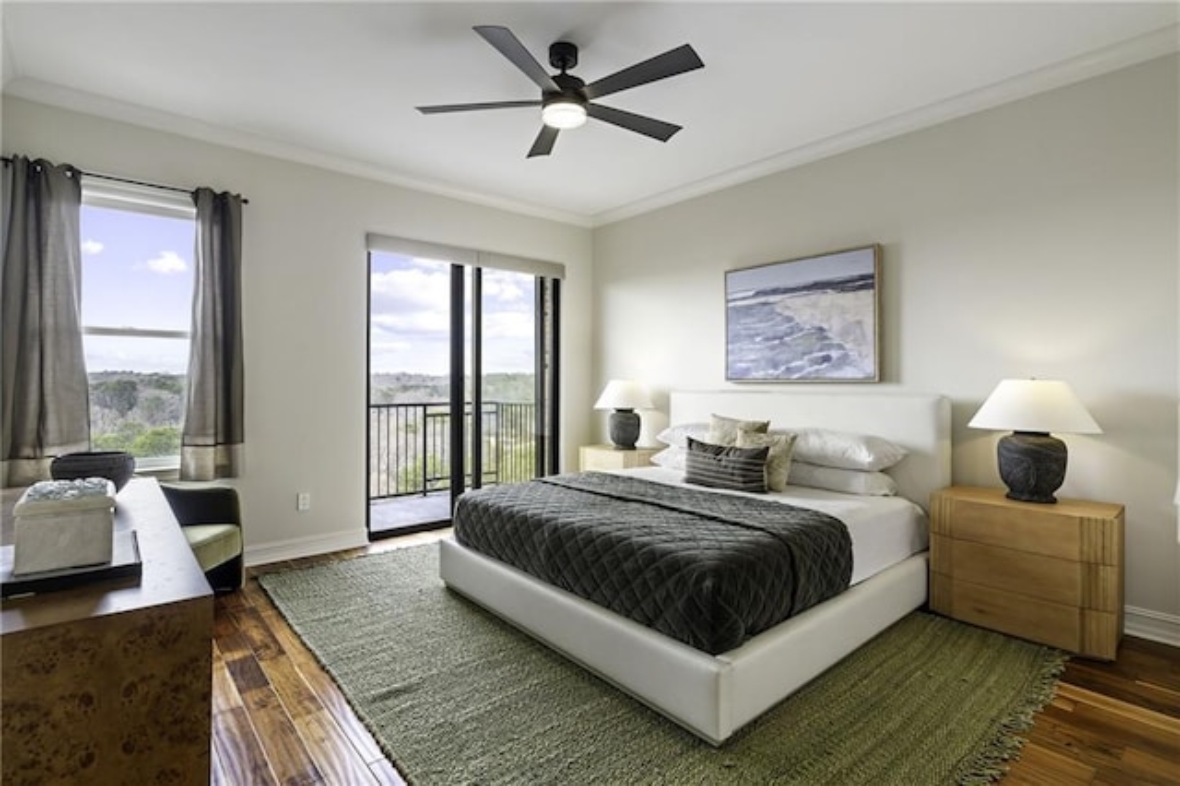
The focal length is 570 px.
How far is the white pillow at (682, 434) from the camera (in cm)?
415.6
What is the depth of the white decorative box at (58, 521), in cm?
121.4
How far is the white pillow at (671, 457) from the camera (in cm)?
407.4
